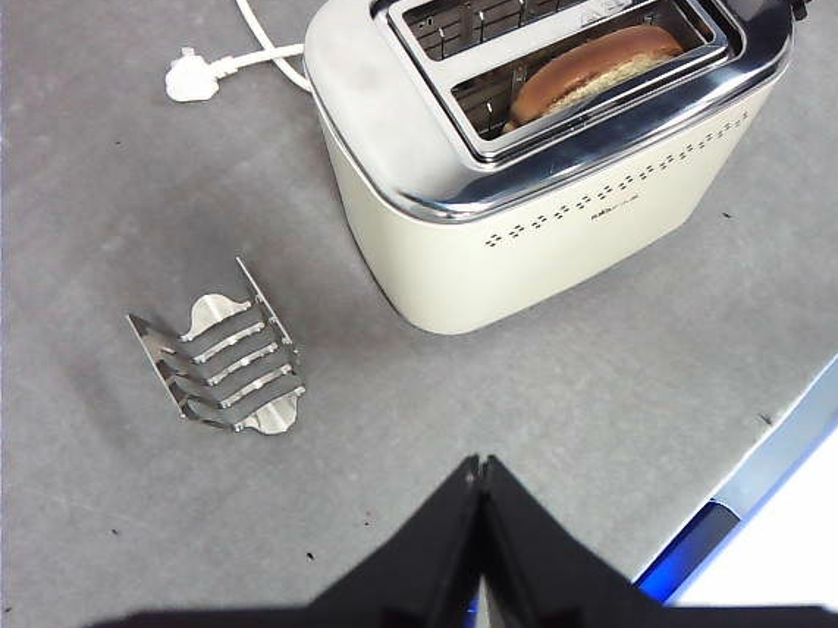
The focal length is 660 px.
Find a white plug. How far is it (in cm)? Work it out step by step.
Pixel: (191, 78)
Endpoints: (172, 99), (206, 62)
Size in the image = sqrt((206 - 172)^2 + (99 - 62)^2) = 50 px
True size ≈ 4.1 cm
Depth = focal length * true size / size in the image = 660 * 4.1 / 50 = 54.1 cm
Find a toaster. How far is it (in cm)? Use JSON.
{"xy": [477, 217], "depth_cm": 31.6}
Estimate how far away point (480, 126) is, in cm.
36.4
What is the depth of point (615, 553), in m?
0.433
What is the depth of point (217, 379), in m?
0.463
